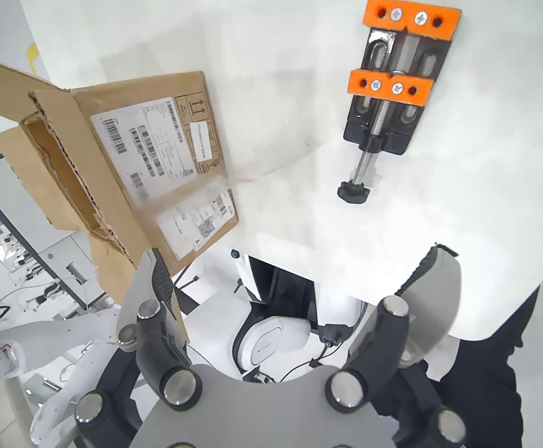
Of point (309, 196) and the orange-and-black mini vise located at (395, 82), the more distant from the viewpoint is point (309, 196).
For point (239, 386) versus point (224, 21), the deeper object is point (224, 21).
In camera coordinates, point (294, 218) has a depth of 0.352 m.
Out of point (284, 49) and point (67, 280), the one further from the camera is point (67, 280).
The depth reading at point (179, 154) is 0.295 m.
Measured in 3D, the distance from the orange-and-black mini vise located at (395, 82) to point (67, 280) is 1.204 m.
